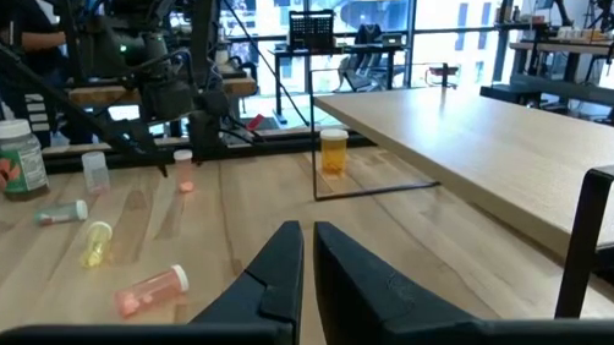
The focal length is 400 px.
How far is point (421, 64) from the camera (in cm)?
436.8
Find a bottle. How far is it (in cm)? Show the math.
Pixel: (165, 285)
Edges: (117, 308), (186, 275)
Size in the image = √((186 − 117)² + (308 − 275)²) = 76 px
Real size ≈ 6.5 cm
Distance from the camera = focal length × real size / size in the image = 400 × 6.5 / 76 = 34.2 cm
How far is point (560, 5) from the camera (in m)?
3.277
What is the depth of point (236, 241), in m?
0.463
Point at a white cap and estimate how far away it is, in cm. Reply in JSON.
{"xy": [11, 129], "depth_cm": 56.6}
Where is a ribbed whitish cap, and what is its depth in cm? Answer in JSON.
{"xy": [332, 133], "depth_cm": 64.6}
